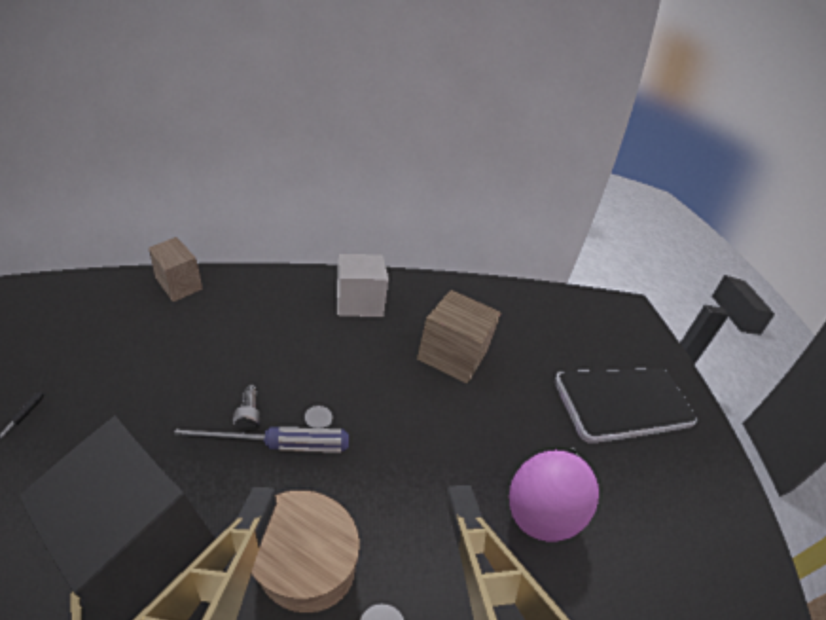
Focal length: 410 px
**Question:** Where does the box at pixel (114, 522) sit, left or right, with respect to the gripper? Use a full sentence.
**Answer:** In the photo, the box at pixel (114, 522) is found to the left of the gripper.

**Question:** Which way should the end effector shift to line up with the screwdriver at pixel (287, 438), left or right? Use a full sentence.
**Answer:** To reach the screwdriver at pixel (287, 438), the hand has to go left.

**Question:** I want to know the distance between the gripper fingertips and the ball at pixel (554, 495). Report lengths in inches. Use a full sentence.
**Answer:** From the end effector fingertips to the ball at pixel (554, 495) it is 4.6in.

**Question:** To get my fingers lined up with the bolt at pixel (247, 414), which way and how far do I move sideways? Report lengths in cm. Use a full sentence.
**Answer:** The sideways correction needed to align the end effector with the bolt at pixel (247, 414) is 8.1cm left.

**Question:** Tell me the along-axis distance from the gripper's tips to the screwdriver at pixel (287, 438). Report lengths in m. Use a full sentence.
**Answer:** The remaining forward travel before the fingers are even with the screwdriver at pixel (287, 438) is 0.102m.

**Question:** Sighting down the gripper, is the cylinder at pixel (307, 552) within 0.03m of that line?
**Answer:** No

